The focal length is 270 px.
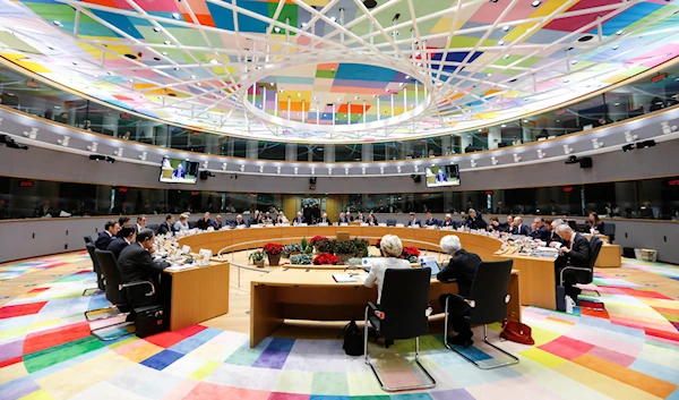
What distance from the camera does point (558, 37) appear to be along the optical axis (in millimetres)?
6516

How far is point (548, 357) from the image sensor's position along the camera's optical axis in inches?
115

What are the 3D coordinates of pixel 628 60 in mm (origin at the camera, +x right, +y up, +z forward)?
(7653, 3684, 7277)

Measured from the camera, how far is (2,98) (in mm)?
6988

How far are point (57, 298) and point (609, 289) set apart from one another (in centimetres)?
994

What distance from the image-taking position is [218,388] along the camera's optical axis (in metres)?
2.39

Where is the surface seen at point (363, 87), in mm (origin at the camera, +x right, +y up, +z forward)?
(821, 3779, 9273)

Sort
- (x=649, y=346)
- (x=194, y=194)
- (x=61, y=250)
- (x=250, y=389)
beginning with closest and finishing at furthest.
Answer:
(x=250, y=389), (x=649, y=346), (x=61, y=250), (x=194, y=194)

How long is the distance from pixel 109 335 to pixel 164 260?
1076 millimetres

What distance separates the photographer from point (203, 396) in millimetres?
2277

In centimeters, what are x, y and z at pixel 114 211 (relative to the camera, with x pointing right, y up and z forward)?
(-860, -43, 1053)

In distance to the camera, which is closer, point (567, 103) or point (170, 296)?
point (170, 296)

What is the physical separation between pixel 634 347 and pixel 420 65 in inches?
290

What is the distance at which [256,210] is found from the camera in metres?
15.1

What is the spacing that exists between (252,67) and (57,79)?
6.98 meters

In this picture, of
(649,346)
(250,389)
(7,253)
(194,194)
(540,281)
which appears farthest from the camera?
(194,194)

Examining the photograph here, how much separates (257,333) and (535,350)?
3149mm

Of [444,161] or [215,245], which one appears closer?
[215,245]

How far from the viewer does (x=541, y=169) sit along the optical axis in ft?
35.0

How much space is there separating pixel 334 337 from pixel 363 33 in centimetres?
646

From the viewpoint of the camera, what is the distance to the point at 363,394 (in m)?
2.31

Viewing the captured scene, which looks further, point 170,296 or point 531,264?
point 531,264

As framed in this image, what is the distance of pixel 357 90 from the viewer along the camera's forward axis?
9492mm
